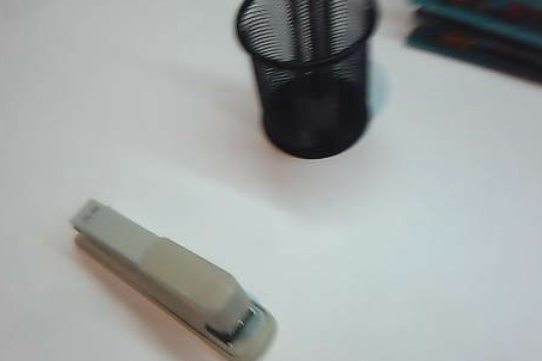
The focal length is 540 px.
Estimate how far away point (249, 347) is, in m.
0.327
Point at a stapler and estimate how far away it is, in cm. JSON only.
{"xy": [174, 282], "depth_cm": 30.9}
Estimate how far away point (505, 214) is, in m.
0.345
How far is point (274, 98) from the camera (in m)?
0.364
